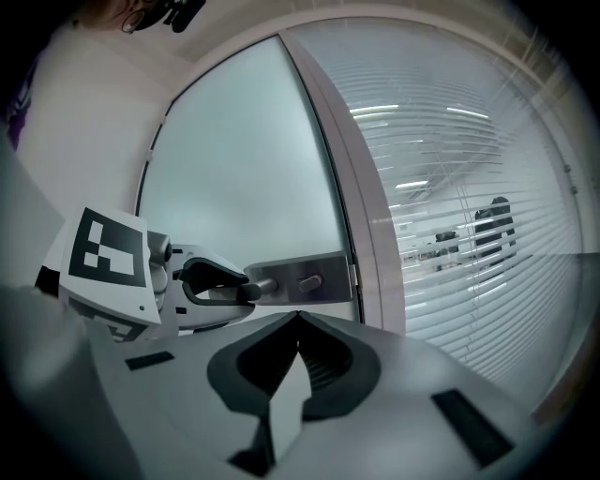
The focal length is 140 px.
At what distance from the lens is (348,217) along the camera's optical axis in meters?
0.187

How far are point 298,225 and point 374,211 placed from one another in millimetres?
115

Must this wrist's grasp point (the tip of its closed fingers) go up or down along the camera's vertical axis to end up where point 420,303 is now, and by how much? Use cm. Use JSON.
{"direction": "down", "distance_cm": 4.3}

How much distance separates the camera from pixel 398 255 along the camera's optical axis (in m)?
0.159

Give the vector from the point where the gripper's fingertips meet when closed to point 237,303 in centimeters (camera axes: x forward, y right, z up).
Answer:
(3.9, -6.4, -1.9)

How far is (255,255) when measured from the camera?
0.240 m

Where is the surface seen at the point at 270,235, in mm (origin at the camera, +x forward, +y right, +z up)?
(237, -50, 7)

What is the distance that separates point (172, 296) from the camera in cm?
9.5

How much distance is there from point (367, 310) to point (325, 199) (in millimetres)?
175

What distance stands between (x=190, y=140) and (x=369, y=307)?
68.0 centimetres

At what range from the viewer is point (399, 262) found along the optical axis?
0.158m

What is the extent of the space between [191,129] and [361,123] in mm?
593

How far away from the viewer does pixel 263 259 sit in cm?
23.5

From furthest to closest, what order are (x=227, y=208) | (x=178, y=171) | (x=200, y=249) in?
(x=178, y=171)
(x=227, y=208)
(x=200, y=249)

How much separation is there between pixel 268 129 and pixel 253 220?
0.209m

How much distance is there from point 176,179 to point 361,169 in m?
0.522

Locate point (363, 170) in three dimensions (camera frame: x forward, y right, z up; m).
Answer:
(0.177, 0.089, 0.098)

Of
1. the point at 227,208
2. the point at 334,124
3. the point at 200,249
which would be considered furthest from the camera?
the point at 227,208

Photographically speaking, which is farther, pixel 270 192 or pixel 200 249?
pixel 270 192

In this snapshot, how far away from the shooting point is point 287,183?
0.777 feet

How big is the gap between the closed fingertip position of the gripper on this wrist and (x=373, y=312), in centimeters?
12.9

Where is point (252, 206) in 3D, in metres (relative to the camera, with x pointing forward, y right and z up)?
(0.251, -0.088, 0.061)

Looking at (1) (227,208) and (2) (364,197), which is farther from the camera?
(1) (227,208)

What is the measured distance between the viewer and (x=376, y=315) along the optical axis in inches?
6.43

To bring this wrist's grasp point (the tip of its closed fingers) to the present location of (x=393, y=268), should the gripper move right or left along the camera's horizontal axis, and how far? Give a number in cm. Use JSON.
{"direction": "right", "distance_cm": 12.6}

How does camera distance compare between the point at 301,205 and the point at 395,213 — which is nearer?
the point at 395,213

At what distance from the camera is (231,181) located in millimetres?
271
